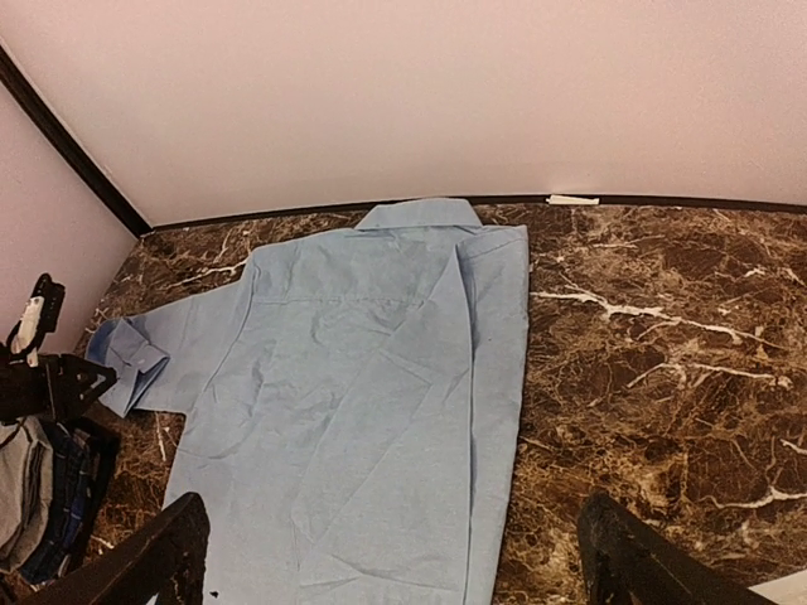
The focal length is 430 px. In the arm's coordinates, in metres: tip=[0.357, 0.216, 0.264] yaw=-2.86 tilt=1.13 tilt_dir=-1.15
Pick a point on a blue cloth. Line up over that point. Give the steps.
Blue cloth: pixel (346, 378)
Spot straight below the gripper: (488, 564)
Error right in the image: about -0.122 m
Error up in the image: about 0.181 m
Image right, in the arm's axes = (cos(yaw), sin(yaw)) = (cos(-2.86), sin(-2.86)) = (-0.961, -0.278)
Image up, in the arm's axes = (-sin(yaw), cos(yaw)) = (0.278, -0.961)
Move = error right * image right + error up * image up = -0.122 * (-0.961, -0.278) + 0.181 * (0.278, -0.961) = (0.168, -0.140) m
Target = tip + move = (0.357, 0.216) + (0.168, -0.140) = (0.525, 0.076) m
Distance to move = sqrt(0.168^2 + (-0.140)^2) = 0.219 m
Lined up before moving (within 0.02 m)? 0.219 >= 0.02, so no
